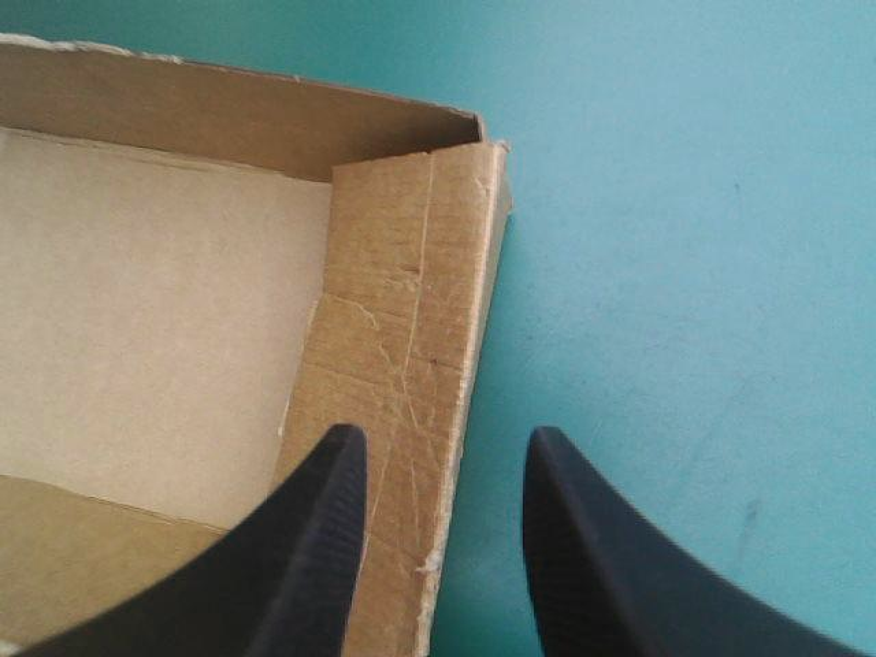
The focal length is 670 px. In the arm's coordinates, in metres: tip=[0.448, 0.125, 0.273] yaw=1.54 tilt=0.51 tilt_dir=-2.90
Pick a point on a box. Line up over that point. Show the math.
Box: at (248, 259)
Where the gripper would land: (499, 418)
Gap right in the image: about -0.120 m
Gap up in the image: about 0.073 m
Image right, in the arm's axes = (cos(yaw), sin(yaw)) = (cos(1.54), sin(1.54)) = (0.031, 1.000)
Image up, in the arm's axes = (-sin(yaw), cos(yaw)) = (-1.000, 0.031)
Move = gap right * image right + gap up * image up = -0.120 * (0.031, 1.000) + 0.073 * (-1.000, 0.031) = (-0.077, -0.118) m
Goal = tip + move = (0.448, 0.125) + (-0.077, -0.118) = (0.371, 0.007) m
Length of the move = sqrt((-0.077)^2 + (-0.118)^2) = 0.141 m
Lined up already (within 0.02 m)? 0.141 >= 0.02, so no
